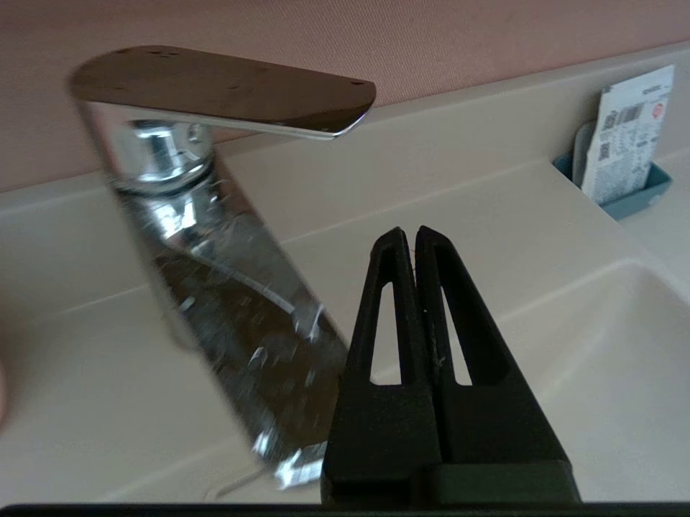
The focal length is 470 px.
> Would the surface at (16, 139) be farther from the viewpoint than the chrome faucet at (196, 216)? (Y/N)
Y
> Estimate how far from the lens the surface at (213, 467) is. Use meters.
I'd say 0.225 meters.
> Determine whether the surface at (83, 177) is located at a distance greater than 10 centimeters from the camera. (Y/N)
Y
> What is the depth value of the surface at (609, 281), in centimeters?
Its depth is about 31.6 centimeters.
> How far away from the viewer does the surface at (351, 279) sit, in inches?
11.8 inches from the camera.
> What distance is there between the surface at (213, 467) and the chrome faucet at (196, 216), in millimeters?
I get 125 millimeters.
